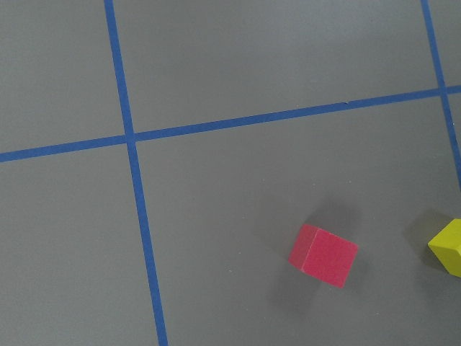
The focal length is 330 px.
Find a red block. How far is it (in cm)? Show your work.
Location: (322, 255)
Opposite edges: (294, 243), (350, 266)
Apparent size = √((350 − 294)² + (266 − 243)²) = 61 px
Actual size ≈ 6.6 cm
Distance = focal length × actual size / apparent size = 330 × 6.6 / 61 = 35.7 cm
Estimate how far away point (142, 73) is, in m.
0.40
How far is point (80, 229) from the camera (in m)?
0.38
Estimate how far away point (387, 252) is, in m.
0.41
